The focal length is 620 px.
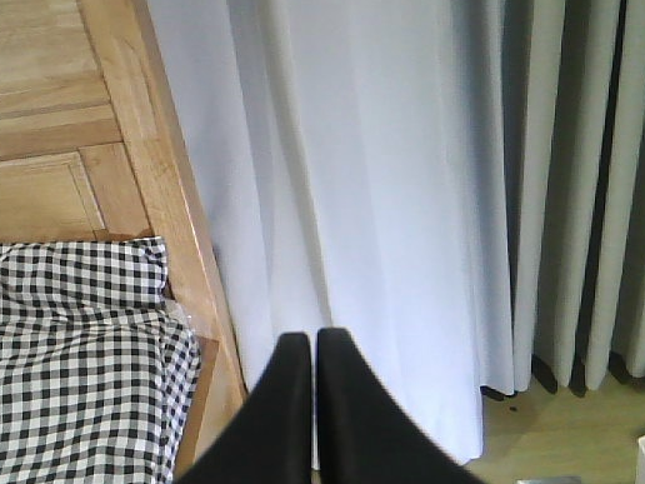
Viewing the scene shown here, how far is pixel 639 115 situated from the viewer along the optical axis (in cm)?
98.6

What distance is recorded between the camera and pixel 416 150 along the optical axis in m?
0.917

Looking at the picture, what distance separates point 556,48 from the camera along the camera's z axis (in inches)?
37.13

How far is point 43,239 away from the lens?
0.896 m

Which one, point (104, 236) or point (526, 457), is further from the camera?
point (526, 457)

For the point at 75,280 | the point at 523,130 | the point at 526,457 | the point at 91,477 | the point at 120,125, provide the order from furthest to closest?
the point at 526,457, the point at 523,130, the point at 75,280, the point at 120,125, the point at 91,477

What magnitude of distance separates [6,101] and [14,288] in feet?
0.815

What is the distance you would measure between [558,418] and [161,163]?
37.19 inches

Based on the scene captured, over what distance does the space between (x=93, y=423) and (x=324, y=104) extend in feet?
1.638

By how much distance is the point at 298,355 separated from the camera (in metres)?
0.104

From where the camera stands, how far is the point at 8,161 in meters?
0.832

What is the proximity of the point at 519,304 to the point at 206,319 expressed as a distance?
0.593 metres

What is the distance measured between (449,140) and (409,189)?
0.306ft

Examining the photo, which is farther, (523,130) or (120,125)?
(523,130)

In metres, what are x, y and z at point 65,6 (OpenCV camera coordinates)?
(-0.307, -0.282, 0.730)

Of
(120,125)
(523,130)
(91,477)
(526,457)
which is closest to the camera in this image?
(91,477)

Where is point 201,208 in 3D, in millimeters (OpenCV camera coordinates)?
(-178, -50, 912)

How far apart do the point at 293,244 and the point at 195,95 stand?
0.896 ft

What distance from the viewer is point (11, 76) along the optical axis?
0.772 meters

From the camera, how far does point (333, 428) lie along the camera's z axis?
0.292 ft

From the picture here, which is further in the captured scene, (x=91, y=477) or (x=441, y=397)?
(x=441, y=397)

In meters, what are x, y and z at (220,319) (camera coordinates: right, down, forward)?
(-0.159, 0.121, 0.972)

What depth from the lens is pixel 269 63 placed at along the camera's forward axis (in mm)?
860
